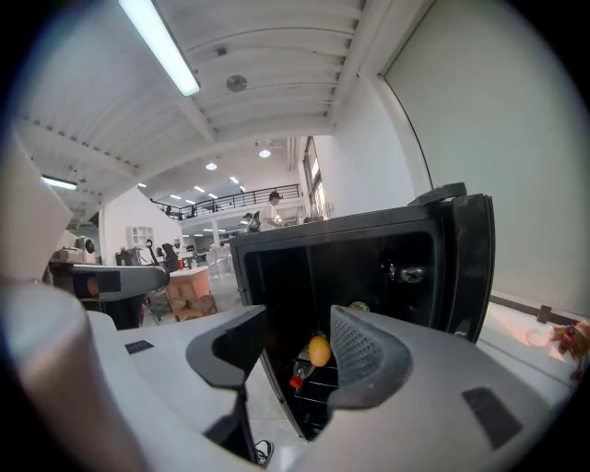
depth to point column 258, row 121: 75.2 in
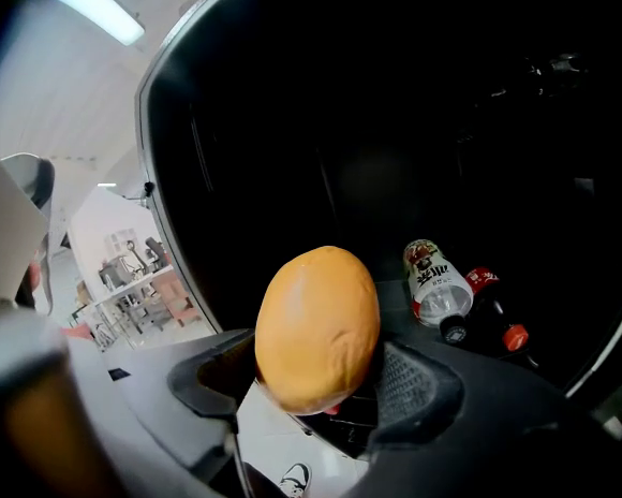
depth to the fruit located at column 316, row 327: 2.5 in
